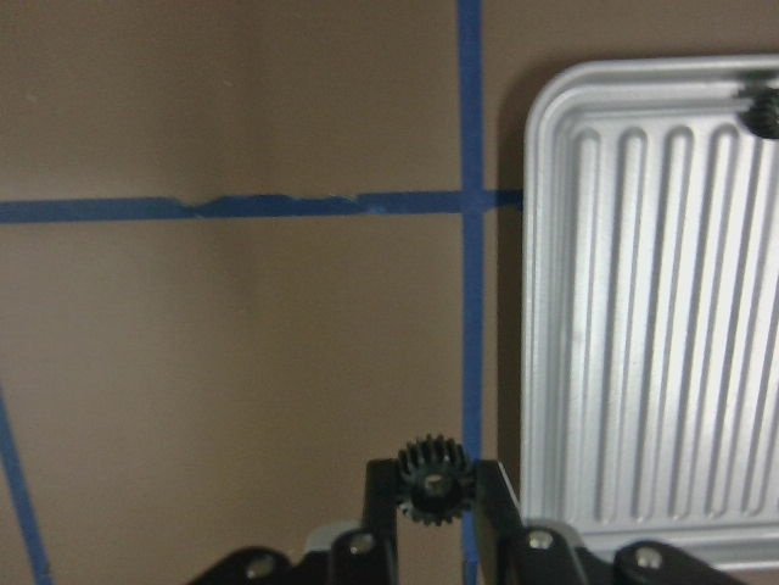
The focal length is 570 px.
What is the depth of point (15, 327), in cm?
27.0
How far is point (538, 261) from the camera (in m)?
0.259
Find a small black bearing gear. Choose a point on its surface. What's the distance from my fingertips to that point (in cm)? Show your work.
Where the fingertips would meet: pixel (433, 496), depth ≈ 16.0 cm
Small black bearing gear: pixel (433, 466), depth ≈ 14.9 cm
Ahead = object depth − fingertip depth = 14.9 − 16.0 = -1.1 cm
Right of the fingertips ≈ -0.1 cm
Down from the fingertips ≈ -1.2 cm
Distance = √(ahead² + right² + down²) = √((-1.1)² + (-0.1)² + (-1.2)²) = 1.6 cm
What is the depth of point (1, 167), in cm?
24.7
